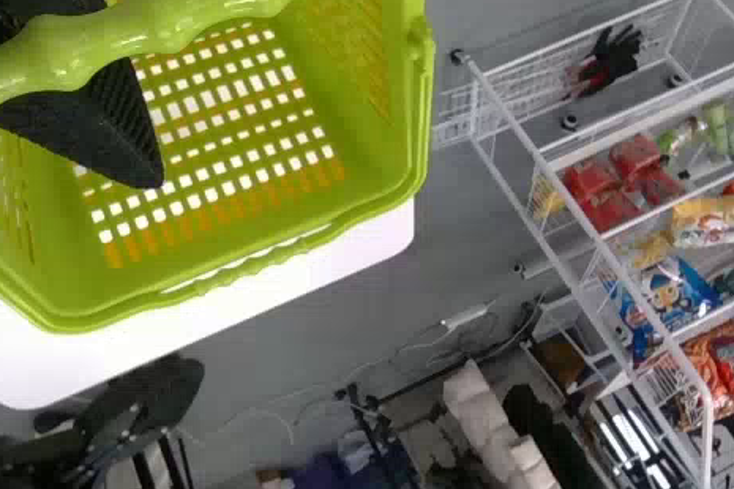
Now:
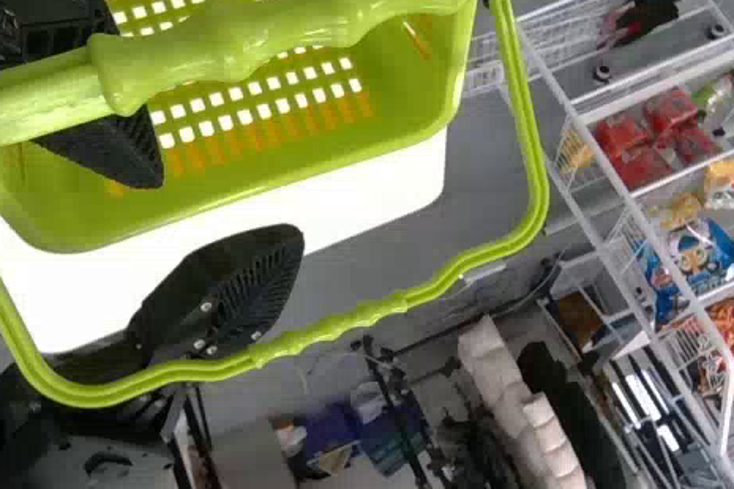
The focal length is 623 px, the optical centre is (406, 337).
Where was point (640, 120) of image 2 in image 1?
[606, 166]
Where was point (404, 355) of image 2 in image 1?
[390, 403]
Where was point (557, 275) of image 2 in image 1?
[539, 318]
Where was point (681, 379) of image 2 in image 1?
[662, 416]
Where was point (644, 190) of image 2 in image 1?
[614, 231]
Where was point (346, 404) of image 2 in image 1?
[333, 454]
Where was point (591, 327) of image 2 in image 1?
[574, 368]
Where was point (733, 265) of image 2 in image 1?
[704, 302]
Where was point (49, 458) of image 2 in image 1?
out of view
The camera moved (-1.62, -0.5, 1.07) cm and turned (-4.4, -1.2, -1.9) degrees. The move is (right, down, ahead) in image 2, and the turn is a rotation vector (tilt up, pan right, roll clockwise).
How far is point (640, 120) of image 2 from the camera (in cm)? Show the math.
Same point in image 1: (606, 166)
Lens distortion: small
Corrected for the turn = (606, 166) rotated by (4.4, 1.2, 1.9) degrees = (632, 119)
Disparity in x = 632 - 640 = -8 px, too small to triangulate
Depth by eye: about 160.7 cm
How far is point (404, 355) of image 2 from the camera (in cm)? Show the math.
Same point in image 1: (390, 403)
Lens distortion: small
Corrected for the turn = (390, 403) rotated by (4.4, 1.2, 1.9) degrees = (402, 355)
Disparity in x = 402 - 404 = -2 px, too small to triangulate
Depth by eye: about 385.2 cm
